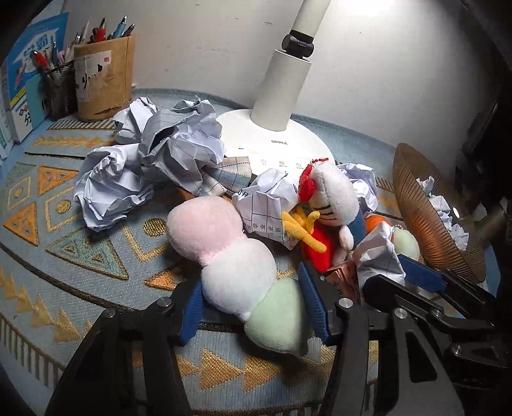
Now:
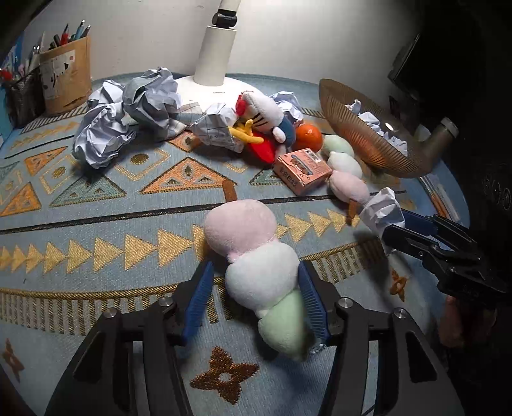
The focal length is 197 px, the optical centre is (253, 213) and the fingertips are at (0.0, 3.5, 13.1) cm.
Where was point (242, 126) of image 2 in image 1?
[302, 215]
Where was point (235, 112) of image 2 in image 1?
[297, 192]
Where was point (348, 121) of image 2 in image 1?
[418, 203]
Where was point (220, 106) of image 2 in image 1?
[278, 176]
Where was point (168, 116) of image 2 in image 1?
[201, 175]
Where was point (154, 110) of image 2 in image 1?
[180, 169]
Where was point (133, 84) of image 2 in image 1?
[155, 122]
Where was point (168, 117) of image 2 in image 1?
[200, 177]
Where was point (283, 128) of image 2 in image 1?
[353, 229]
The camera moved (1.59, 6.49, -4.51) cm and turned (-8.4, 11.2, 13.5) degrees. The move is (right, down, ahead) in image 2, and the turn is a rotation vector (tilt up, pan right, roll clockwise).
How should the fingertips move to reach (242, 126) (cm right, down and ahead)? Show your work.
Match in image 1: (302, 215)
Lens distortion: too large to triangulate
Estimated depth ≈ 18.7 cm
Right of the camera ≈ -1.2 cm
Down from the camera ≈ -8.9 cm
From the fingertips = (right, down, depth) − fingertips = (-1.2, -8.9, 18.7) − (0.0, 3.5, 13.1) = (-1.2, -12.4, 5.6) cm
Between the fingers? no
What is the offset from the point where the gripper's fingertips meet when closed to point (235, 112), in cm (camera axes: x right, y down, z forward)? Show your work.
Match in image 1: (297, 192)
Lens distortion: too large to triangulate
Estimated depth ≈ 17.8 cm
Right of the camera ≈ -1.8 cm
Down from the camera ≈ -10.1 cm
From the fingertips = (right, down, depth) − fingertips = (-1.8, -10.1, 17.8) − (0.0, 3.5, 13.1) = (-1.8, -13.6, 4.7) cm
Between the fingers? no
